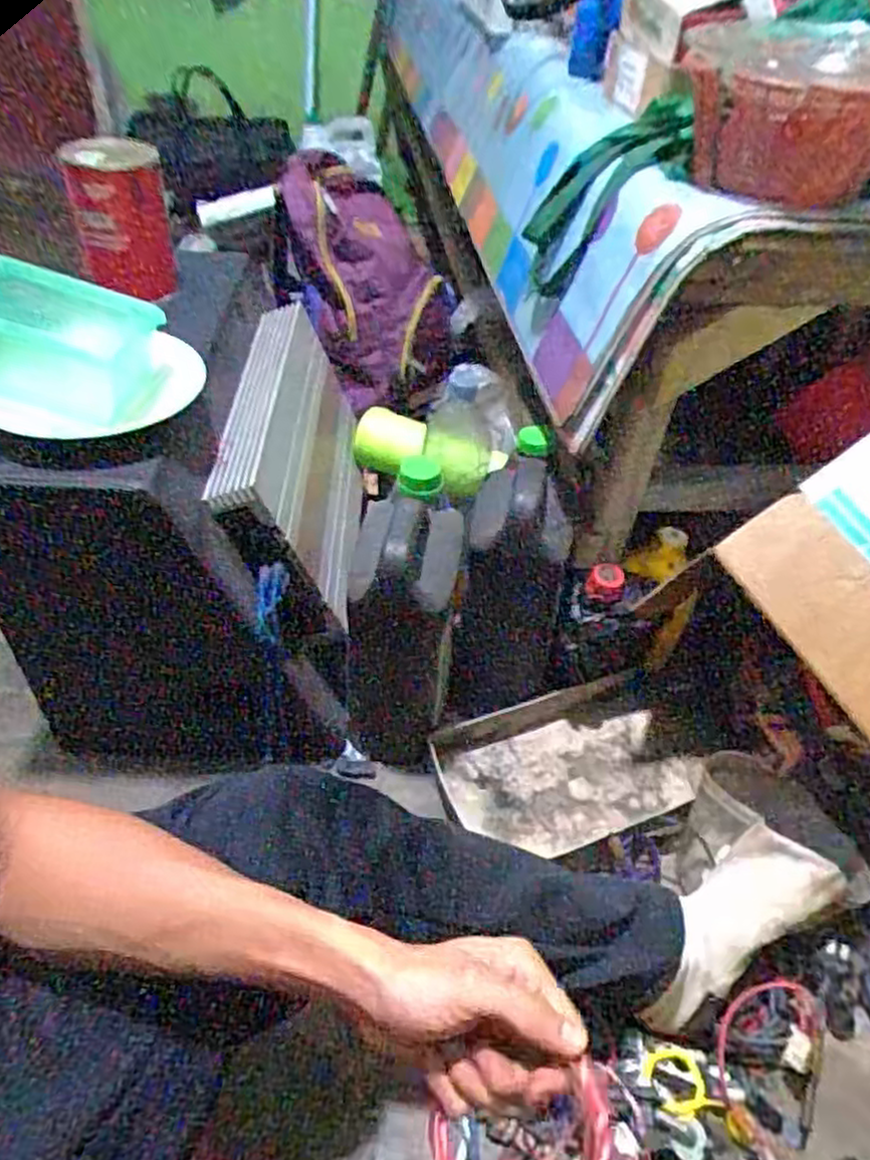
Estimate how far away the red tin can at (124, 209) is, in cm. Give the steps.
Edge pixels: (110, 136), (141, 300)
Physical size ≈ 19.1 cm
Size in the image = √((141 − 110)² + (300 − 136)²) = 167 px
Focal length ≈ 730 px
Depth = focal length × physical size ÷ size in the image = 730 × 19.1 ÷ 167 = 83.5 cm
